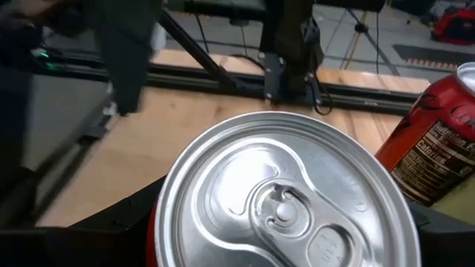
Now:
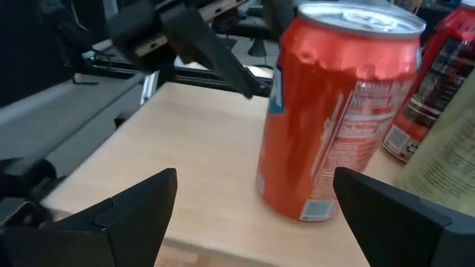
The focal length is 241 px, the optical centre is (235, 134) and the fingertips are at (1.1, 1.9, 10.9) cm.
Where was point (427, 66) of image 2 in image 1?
[411, 144]
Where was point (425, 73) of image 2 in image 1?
[409, 149]
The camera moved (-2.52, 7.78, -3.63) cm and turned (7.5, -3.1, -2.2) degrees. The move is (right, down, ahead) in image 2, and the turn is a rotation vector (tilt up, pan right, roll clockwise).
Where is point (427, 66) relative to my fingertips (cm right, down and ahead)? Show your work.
Match in image 1: (411, 144)
Lens distortion: small
Without the rotation = (411, 144) rotated by (-7.5, 3.1, 2.2) degrees = (434, 185)
Disparity in y = 185 - 66 = 119 px
Pixels from centre = 185 - 134 = 51 px
Depth = (focal length · move down - pixels from centre · move ahead) / disparity = (241 · 7.78 - 51 · (-3.63)) / 119 = (1874.98 - (-185.13)) / 119 = 2060.11 / 119 = 17.3 cm
Right of the camera ≈ 14.0 cm
Down from the camera ≈ -5.0 cm
From the fingertips = (right, down, depth) - fingertips = (14.0, -5.0, 17.3) - (1.1, 1.9, 10.9) = (12.9, -6.9, 6.4) cm
Would the fingertips close on that exact spot? no
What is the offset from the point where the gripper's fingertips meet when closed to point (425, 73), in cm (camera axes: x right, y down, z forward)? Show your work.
Match in image 1: (409, 149)
Lens distortion: small
Without the rotation = (409, 149) rotated by (-7.5, 3.1, 2.2) degrees = (432, 190)
Disparity in y = 190 - 73 = 117 px
Pixels from centre = 190 - 134 = 56 px
Depth = (focal length · move down - pixels from centre · move ahead) / disparity = (241 · 7.78 - 56 · (-3.63)) / 117 = (1874.98 - (-203.28)) / 117 = 2078.26 / 117 = 17.8 cm
Right of the camera ≈ 14.3 cm
Down from the camera ≈ -4.5 cm
From the fingertips = (right, down, depth) - fingertips = (14.3, -4.5, 17.8) - (1.1, 1.9, 10.9) = (13.2, -6.4, 6.9) cm
Would the fingertips close on that exact spot? no
